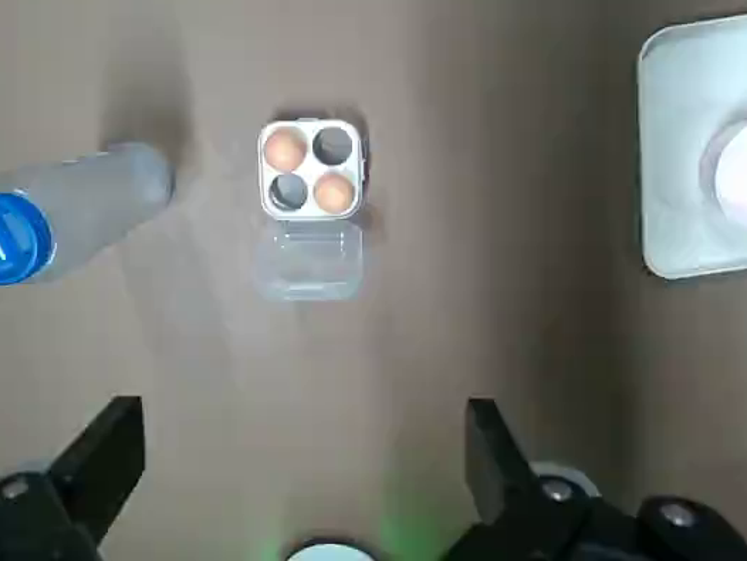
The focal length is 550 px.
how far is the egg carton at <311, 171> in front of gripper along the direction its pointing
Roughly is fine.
0.42 m ahead.

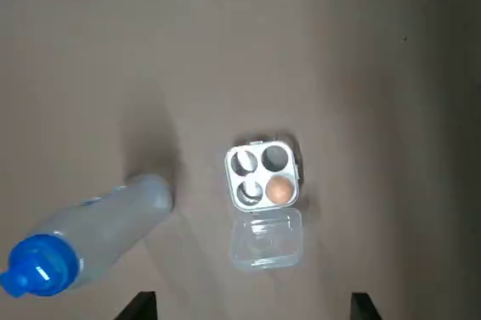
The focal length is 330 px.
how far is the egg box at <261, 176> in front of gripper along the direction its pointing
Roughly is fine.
0.35 m ahead.

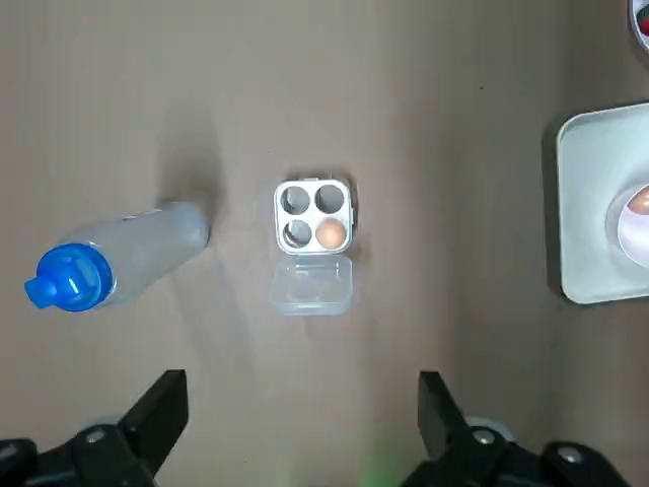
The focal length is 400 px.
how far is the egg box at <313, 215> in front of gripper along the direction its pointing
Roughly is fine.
0.40 m ahead.

